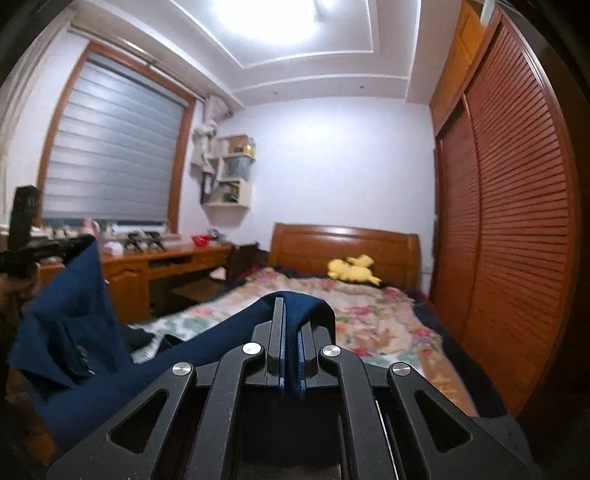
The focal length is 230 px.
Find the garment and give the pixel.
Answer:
(73, 325)

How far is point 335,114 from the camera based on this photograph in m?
2.17

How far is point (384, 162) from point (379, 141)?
0.24 metres

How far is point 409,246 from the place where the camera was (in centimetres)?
194.3

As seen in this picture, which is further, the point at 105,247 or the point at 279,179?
the point at 279,179

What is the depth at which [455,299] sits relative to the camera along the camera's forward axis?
1.08m

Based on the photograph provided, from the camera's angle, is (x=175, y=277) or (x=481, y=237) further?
(x=175, y=277)

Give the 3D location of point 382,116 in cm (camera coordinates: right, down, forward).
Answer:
(101.0, -137.7, 200.1)

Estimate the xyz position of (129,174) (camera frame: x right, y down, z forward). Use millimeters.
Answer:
(-1392, -621, 1556)

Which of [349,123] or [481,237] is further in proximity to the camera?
[349,123]

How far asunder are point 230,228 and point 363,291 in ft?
5.47

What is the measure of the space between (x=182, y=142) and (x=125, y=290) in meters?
1.60

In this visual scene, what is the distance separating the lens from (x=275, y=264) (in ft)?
7.48

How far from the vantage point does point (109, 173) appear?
135.9 cm

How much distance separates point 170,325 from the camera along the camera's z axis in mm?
933

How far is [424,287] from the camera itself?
1938 mm

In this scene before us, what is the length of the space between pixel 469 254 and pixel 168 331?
1.58 meters

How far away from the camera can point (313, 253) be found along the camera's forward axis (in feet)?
7.18
